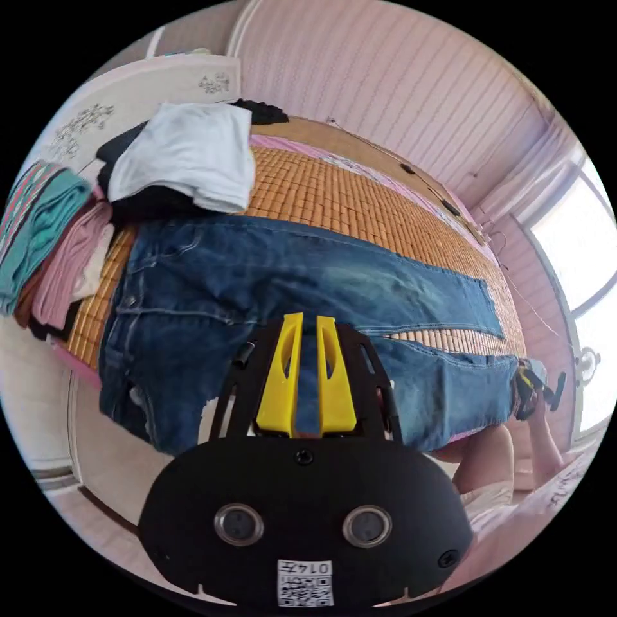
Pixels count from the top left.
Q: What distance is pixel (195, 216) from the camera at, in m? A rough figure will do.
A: 0.29 m
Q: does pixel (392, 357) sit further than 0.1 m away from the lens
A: yes
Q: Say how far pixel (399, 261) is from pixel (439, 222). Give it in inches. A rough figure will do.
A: 24 in
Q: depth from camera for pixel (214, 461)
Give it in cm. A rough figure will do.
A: 4 cm
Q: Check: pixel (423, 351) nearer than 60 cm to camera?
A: yes
